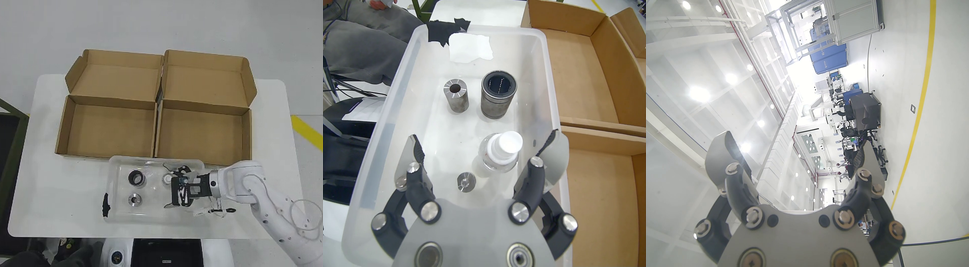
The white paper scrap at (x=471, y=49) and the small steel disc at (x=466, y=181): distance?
213 millimeters
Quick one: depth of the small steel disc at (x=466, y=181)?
156 millimeters
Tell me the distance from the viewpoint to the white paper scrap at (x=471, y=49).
205 millimeters
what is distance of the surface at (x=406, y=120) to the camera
173 millimeters
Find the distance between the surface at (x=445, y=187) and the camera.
195 millimeters
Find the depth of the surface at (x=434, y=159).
208 millimeters
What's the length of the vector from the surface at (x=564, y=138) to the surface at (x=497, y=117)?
143 millimeters
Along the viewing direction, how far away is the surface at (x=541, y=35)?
168 millimeters
